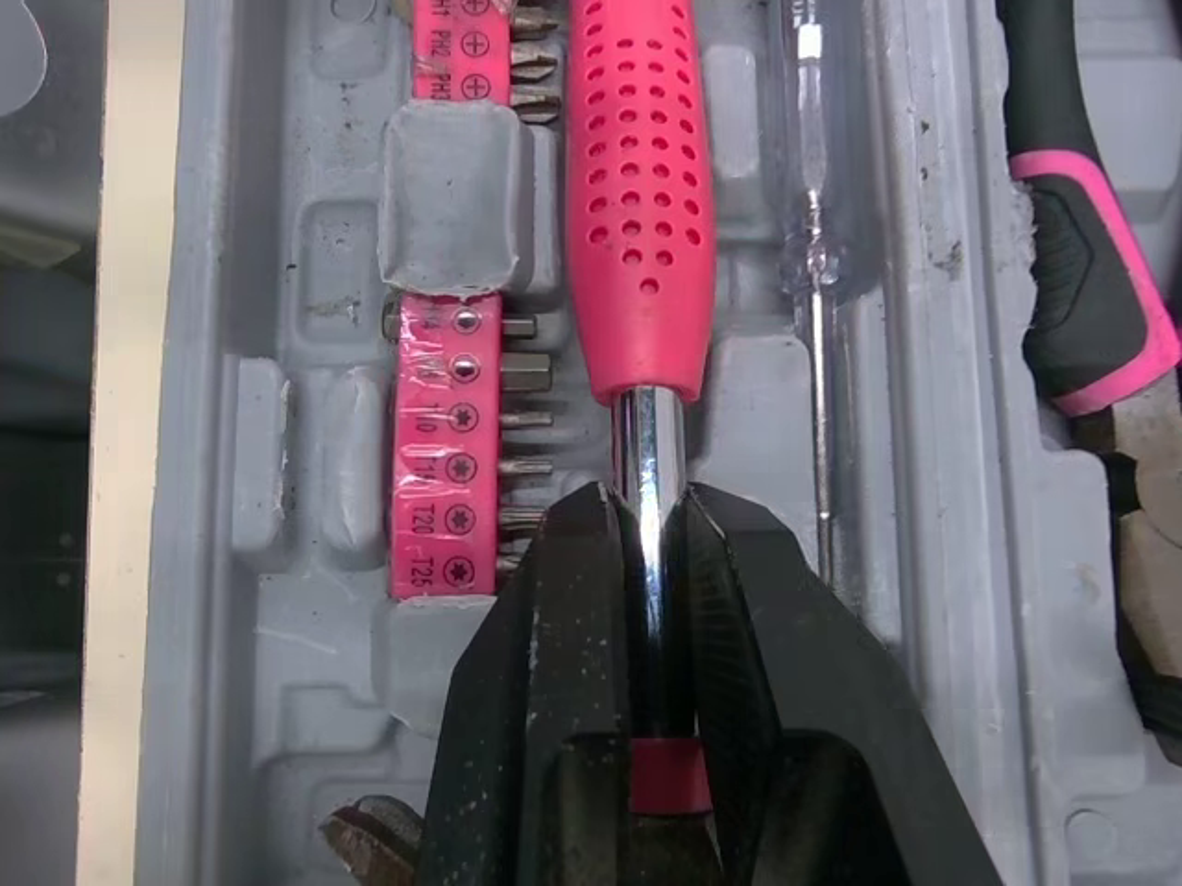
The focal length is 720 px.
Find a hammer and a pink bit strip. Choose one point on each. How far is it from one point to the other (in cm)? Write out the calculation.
Hammer: at (1090, 277), depth: about 11.4 cm
Pink bit strip: at (453, 460), depth: about 10.9 cm
Difference in the image plane: about 10.5 cm
Depth difference = 11.4 - 10.9 = 0.5 cm
Distance = sqrt(difference in the image plane^2 + depth difference^2) = sqrt(10.5^2 + 0.5^2) = 10.5 cm
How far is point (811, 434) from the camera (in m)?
0.112
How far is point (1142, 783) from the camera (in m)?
0.113
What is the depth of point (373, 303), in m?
0.121
